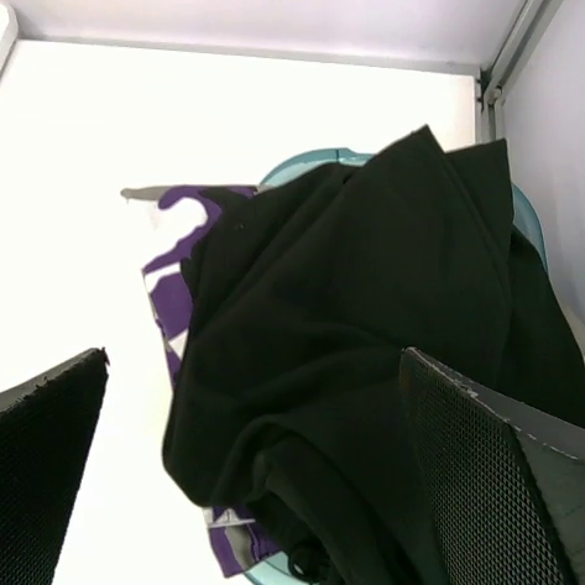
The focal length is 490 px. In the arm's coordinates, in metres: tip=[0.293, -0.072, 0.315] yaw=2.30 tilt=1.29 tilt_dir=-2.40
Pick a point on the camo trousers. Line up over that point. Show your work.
Camo trousers: at (167, 286)
Spot straight below the gripper: (260, 420)
Offset right in the picture ≈ -0.060 m
Offset up in the picture ≈ 0.086 m
Picture right, in the arm's axes = (cos(yaw), sin(yaw)) = (cos(2.30), sin(2.30)) = (-0.666, 0.746)
Picture up, in the arm's axes = (-sin(yaw), cos(yaw)) = (-0.746, -0.666)
Move = offset right × picture right + offset up × picture up = -0.060 × (-0.666, 0.746) + 0.086 × (-0.746, -0.666) = (-0.024, -0.102) m
Goal = tip + move = (0.293, -0.072) + (-0.024, -0.102) = (0.269, -0.174) m
Distance to move = √((-0.024)² + (-0.102)²) = 0.105 m
Lined up to begin with (within 0.02 m)? 0.105 ≥ 0.02, so no
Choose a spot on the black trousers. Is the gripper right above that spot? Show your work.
Black trousers: at (361, 314)
Spot straight below the gripper: (260, 420)
Offset right in the picture ≈ 0.058 m
Offset up in the picture ≈ 0.058 m
Picture right, in the arm's axes = (cos(yaw), sin(yaw)) = (cos(2.30), sin(2.30)) = (-0.666, 0.746)
Picture up, in the arm's axes = (-sin(yaw), cos(yaw)) = (-0.746, -0.666)
Move = offset right × picture right + offset up × picture up = 0.058 × (-0.666, 0.746) + 0.058 × (-0.746, -0.666) = (-0.082, 0.005) m
Goal = tip + move = (0.293, -0.072) + (-0.082, 0.005) = (0.211, -0.067) m
Distance to move = √((-0.082)² + 0.005²) = 0.082 m
Lined up (within 0.02 m)? 0.082 ≥ 0.02, so no
